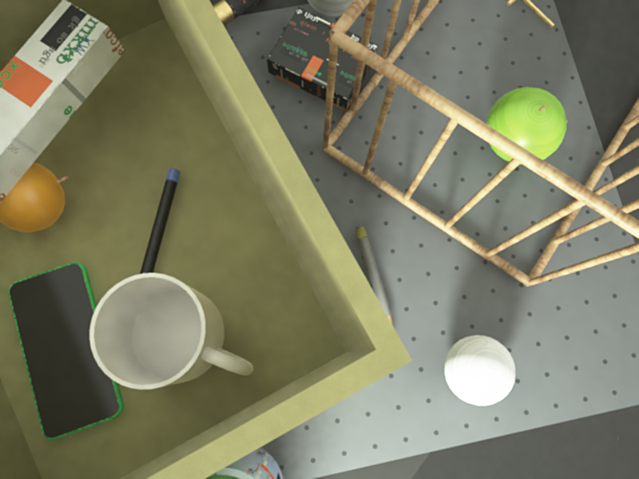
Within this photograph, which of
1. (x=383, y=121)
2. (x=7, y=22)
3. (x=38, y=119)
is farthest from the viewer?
(x=7, y=22)

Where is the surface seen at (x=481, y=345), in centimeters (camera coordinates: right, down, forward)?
(13.1, 8.5, 43.8)

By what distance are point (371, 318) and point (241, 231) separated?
10.01 inches

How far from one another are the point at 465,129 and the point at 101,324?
1.217 ft

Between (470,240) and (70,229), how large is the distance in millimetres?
367

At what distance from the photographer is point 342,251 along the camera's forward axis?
10.93 inches

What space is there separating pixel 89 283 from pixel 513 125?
1.304ft

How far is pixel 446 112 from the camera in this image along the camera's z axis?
0.327 meters

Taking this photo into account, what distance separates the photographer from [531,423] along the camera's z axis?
47.3 centimetres

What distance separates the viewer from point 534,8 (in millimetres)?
555

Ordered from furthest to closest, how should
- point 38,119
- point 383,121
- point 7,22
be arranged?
point 7,22
point 38,119
point 383,121

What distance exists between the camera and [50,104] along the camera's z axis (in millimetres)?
425

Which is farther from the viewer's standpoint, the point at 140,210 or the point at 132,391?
the point at 140,210

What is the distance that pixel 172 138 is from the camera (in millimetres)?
518

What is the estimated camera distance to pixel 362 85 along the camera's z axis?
537 mm

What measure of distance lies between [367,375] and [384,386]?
224 millimetres

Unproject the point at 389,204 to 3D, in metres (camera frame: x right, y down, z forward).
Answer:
(0.066, -0.033, 0.512)

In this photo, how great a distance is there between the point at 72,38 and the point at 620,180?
0.453 metres

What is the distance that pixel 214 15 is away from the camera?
30.4 centimetres

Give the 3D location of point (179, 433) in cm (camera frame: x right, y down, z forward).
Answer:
(-11.9, 16.6, 46.3)

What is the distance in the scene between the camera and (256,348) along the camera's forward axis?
1.571 feet

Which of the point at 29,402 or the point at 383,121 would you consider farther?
the point at 29,402
